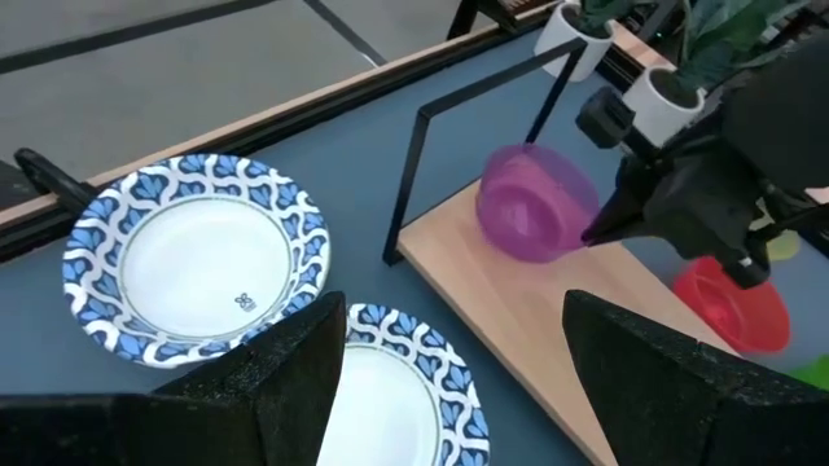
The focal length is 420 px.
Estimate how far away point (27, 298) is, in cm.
31.6
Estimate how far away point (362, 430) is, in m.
0.323
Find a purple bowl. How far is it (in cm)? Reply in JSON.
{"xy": [530, 205], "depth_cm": 38.2}
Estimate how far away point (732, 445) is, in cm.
5.7
